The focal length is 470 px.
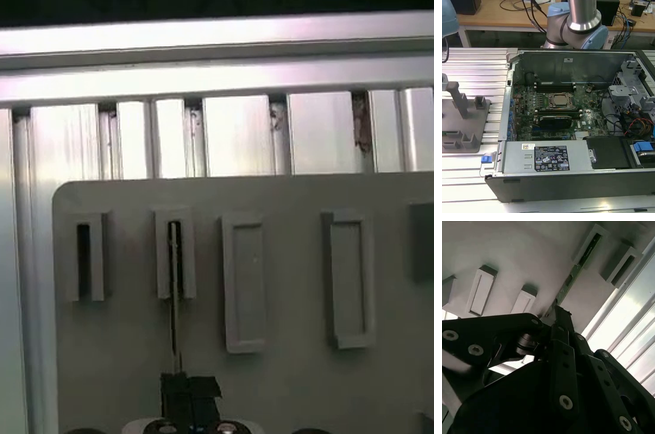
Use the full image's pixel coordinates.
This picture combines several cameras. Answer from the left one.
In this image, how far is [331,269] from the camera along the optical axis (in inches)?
8.33

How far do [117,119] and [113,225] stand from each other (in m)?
0.051

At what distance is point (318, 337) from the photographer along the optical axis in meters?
0.217

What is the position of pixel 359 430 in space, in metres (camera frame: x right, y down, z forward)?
(0.063, 0.095, 0.219)

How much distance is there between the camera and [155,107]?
0.218 m

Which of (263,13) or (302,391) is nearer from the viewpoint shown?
(302,391)

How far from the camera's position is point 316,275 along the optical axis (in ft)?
0.714

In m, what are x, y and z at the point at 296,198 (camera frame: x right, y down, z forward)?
(0.035, -0.008, 0.218)

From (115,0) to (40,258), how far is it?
3.215ft

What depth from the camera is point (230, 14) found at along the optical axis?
1.075 metres

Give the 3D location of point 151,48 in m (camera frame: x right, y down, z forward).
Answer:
(-0.031, -0.079, 0.216)

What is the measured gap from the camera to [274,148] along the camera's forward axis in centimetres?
22.6

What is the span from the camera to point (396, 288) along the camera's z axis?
22.4 centimetres

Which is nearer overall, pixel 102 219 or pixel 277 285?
pixel 102 219

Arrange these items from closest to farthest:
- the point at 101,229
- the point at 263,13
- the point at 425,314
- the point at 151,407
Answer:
the point at 101,229 < the point at 151,407 < the point at 425,314 < the point at 263,13

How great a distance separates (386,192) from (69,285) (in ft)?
0.481

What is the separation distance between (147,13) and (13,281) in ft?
3.193

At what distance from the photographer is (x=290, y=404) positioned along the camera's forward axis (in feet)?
0.704

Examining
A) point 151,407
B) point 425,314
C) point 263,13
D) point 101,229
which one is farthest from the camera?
point 263,13

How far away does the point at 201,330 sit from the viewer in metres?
0.209

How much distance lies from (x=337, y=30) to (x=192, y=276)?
138 mm

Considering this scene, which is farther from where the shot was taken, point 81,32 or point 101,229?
point 81,32

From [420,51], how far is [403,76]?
0.017 m
